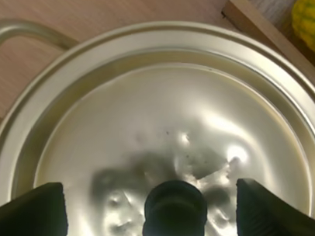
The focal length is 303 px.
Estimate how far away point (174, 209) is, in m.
0.111
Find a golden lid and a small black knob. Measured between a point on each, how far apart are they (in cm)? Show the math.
Golden lid: at (166, 117), depth ≈ 13.9 cm
Small black knob: at (175, 221), depth ≈ 11.0 cm
Gap across the image ≈ 3.9 cm
Depth gap = 13.9 - 11.0 = 2.9 cm
Distance = √(gap across the image² + depth gap²) = √(3.9² + 2.9²) = 4.9 cm
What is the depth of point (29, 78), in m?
0.204
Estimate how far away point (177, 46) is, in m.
0.134
